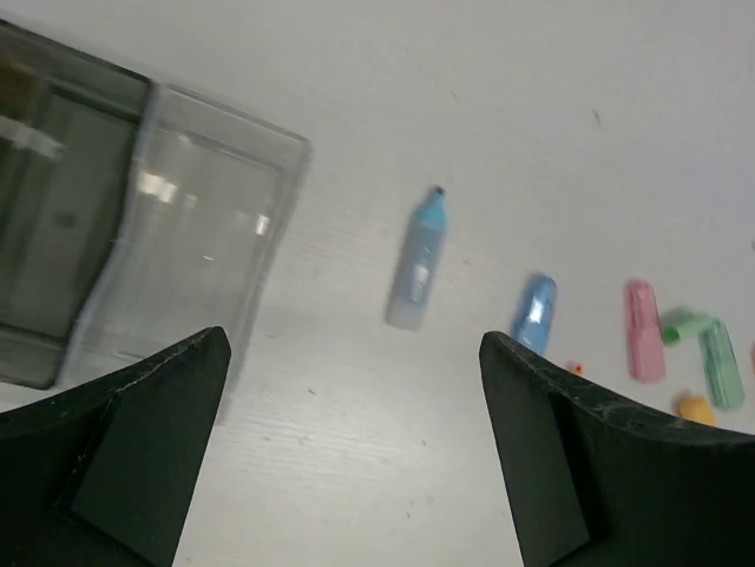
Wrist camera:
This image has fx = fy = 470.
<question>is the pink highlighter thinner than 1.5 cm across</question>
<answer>No.</answer>
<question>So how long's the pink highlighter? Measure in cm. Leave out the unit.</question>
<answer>8.5</answer>
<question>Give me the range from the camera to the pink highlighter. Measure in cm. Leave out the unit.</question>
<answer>37.9</answer>
